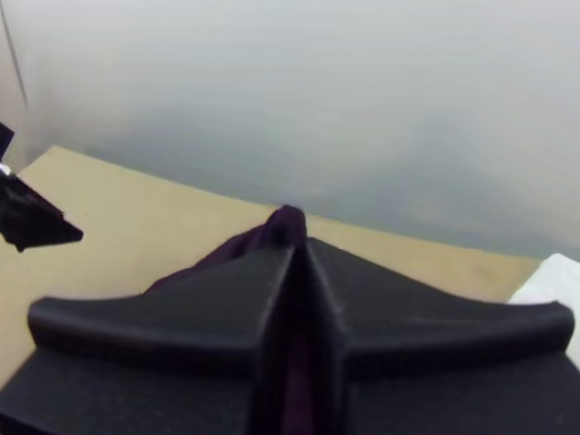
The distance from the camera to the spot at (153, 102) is 29.2 in.
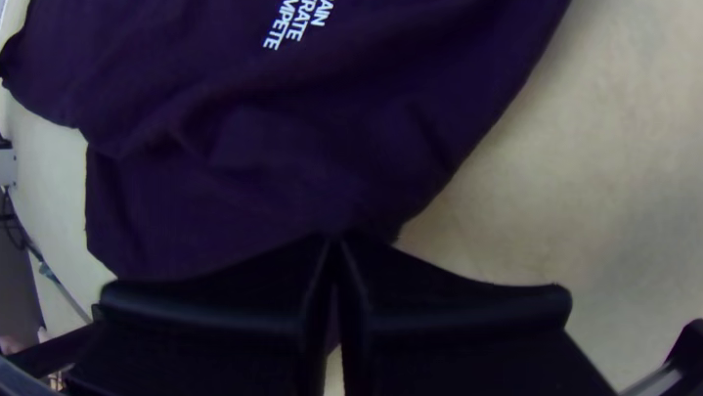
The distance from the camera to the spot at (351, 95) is 5.1 in.
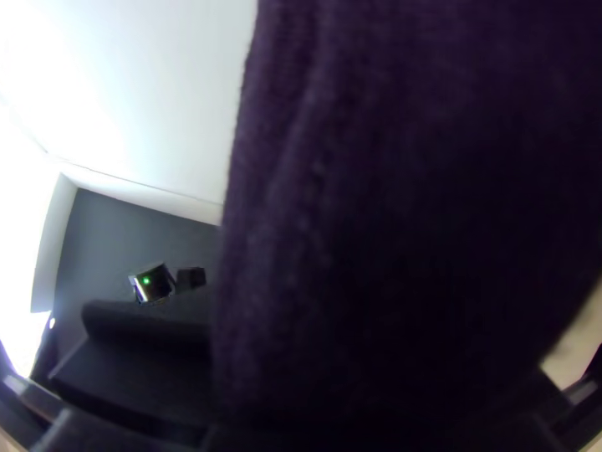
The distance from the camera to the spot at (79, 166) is 41.5 in.
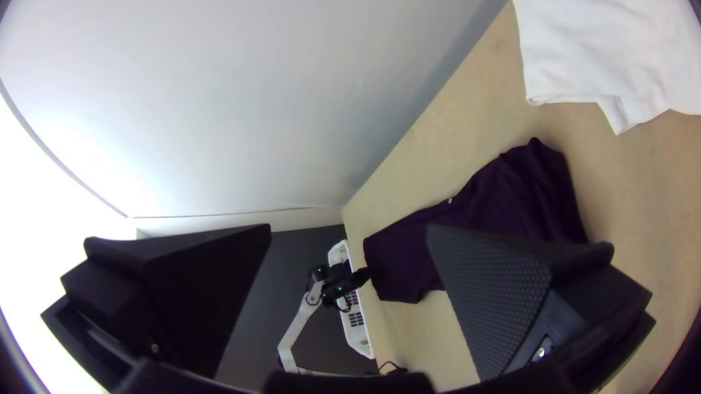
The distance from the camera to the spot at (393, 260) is 26.1 in.
